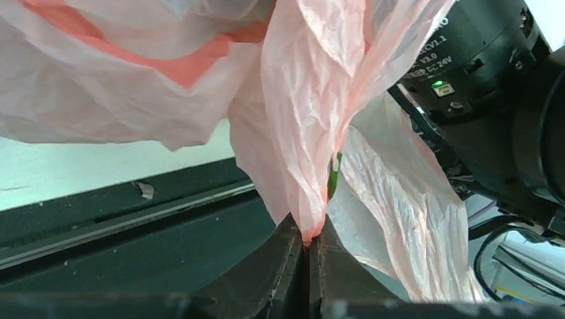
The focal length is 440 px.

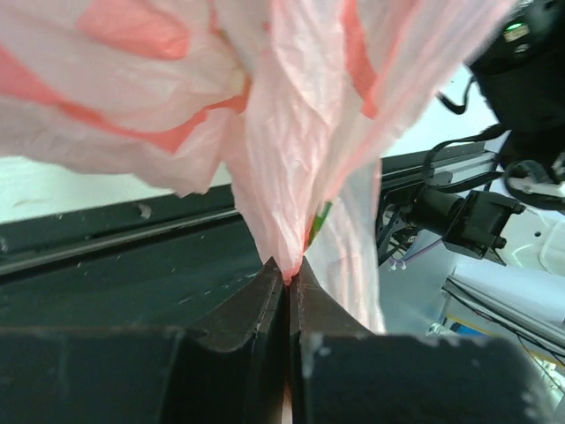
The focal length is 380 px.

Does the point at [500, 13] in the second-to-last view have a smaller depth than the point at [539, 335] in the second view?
yes
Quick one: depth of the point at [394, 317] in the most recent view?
695 mm
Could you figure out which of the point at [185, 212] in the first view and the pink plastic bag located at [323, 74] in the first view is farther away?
the point at [185, 212] in the first view
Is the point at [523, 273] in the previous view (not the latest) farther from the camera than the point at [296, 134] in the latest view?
yes
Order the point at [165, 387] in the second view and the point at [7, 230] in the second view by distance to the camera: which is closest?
the point at [165, 387] in the second view
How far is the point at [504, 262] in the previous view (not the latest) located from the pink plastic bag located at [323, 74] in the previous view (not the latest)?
842 mm
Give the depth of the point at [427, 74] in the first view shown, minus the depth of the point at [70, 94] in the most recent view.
-35 mm
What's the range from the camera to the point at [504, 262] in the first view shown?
801 mm
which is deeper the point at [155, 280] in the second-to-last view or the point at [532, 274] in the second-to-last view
the point at [532, 274] in the second-to-last view
